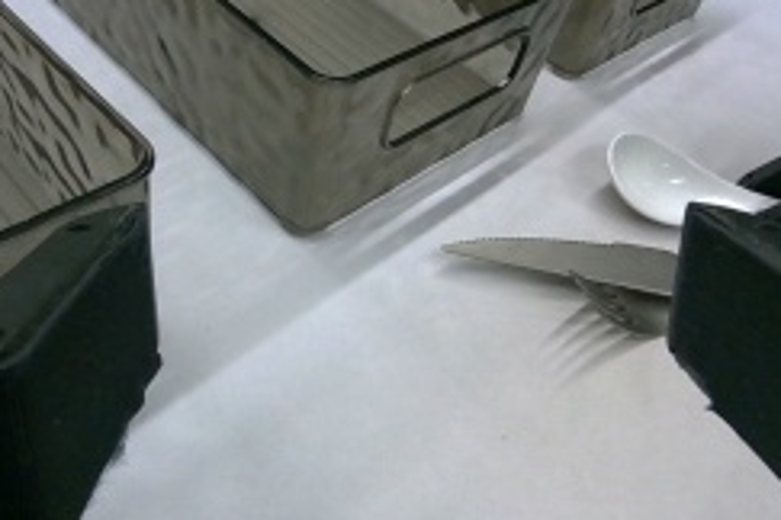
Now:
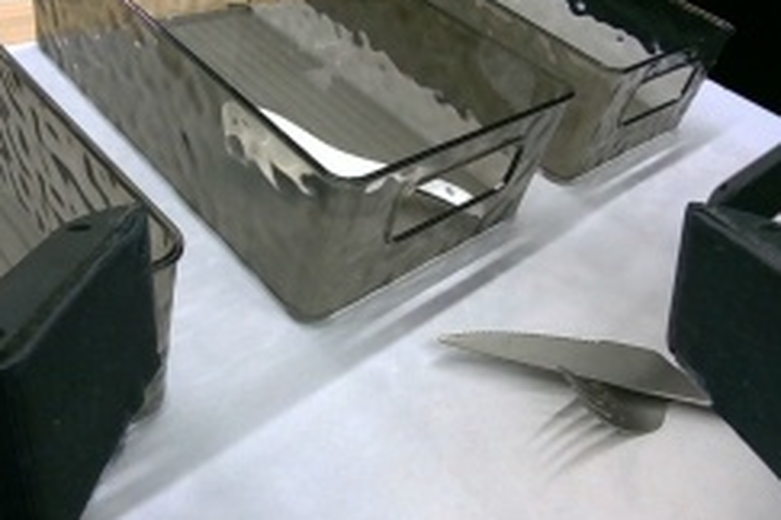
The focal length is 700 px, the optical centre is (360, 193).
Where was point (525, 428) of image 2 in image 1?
[535, 336]
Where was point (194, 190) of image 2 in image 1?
[177, 102]
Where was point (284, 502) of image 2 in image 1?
[284, 421]
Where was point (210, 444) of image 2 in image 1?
[205, 365]
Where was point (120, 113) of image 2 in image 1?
[94, 24]
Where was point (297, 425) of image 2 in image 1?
[295, 342]
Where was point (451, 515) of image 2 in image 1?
[458, 427]
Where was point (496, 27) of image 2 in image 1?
out of view
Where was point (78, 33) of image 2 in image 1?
out of view
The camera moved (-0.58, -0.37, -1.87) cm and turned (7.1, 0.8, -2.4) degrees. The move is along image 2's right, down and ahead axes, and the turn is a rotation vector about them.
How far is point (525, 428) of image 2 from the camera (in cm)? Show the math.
Same point in image 1: (535, 336)
Lens distortion: small
With the camera's turn undone = (535, 336) rotated by (-7.1, -0.8, 2.4) degrees = (522, 436)
Parallax in y = 436 - 428 = 8 px, too small to triangulate
Estimated depth ~ 26.7 cm
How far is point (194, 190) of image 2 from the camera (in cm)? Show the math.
Same point in image 1: (177, 102)
Lens distortion: small
With the camera's turn undone = (177, 102) rotated by (-7.1, -0.8, 2.4) degrees = (170, 181)
Parallax in x = 170 - 194 = -24 px
Pixels from centre = 170 - 360 = -190 px
Depth = (focal length * move right - pixels from centre * move ahead) / parallax = (700 * (-0.58) - (-190) * (-1.87)) / (-24) = (-406 - 355.3) / (-24) = -761.3 / (-24) = 31.7 cm
